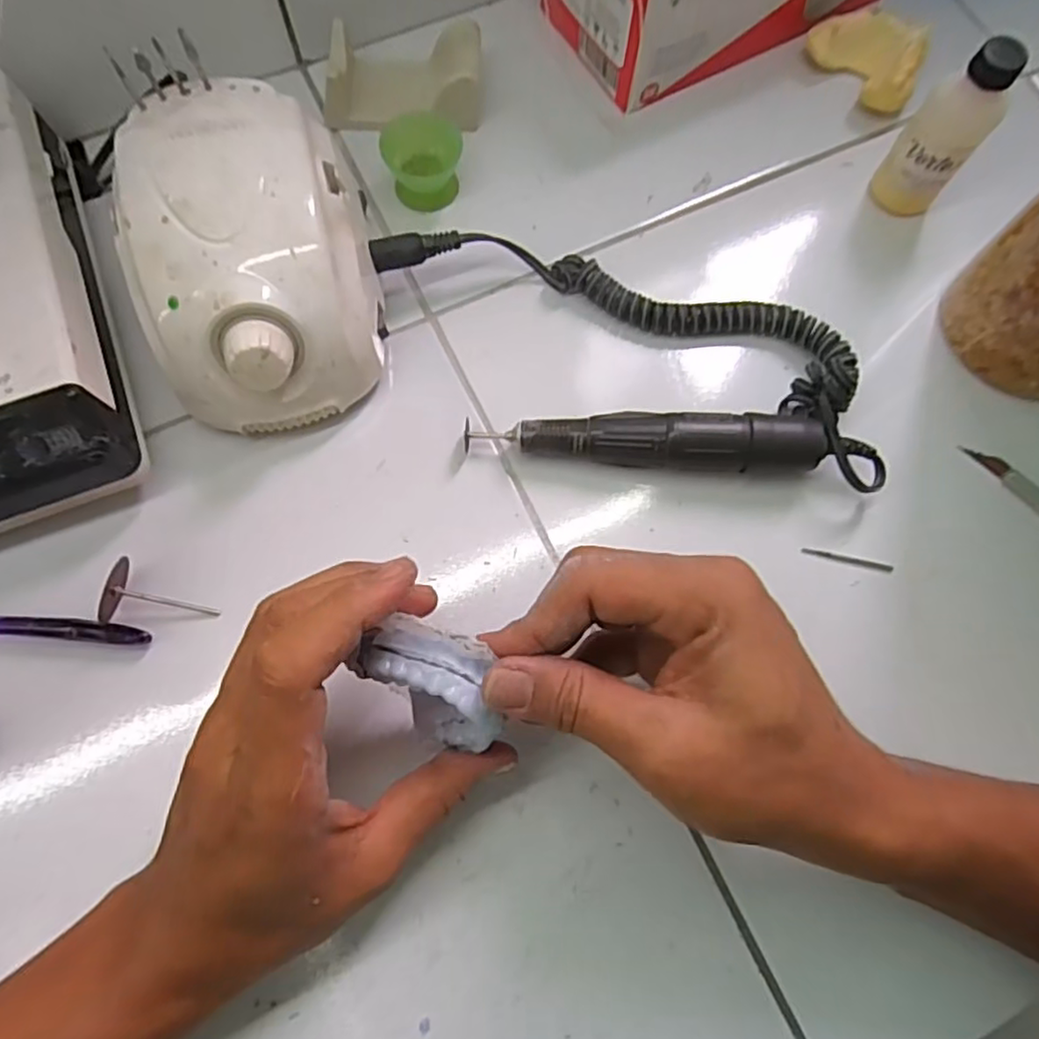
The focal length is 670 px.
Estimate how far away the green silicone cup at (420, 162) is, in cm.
36.6
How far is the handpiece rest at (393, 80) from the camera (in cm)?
37.9
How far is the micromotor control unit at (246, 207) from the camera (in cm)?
31.8
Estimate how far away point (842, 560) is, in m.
0.322
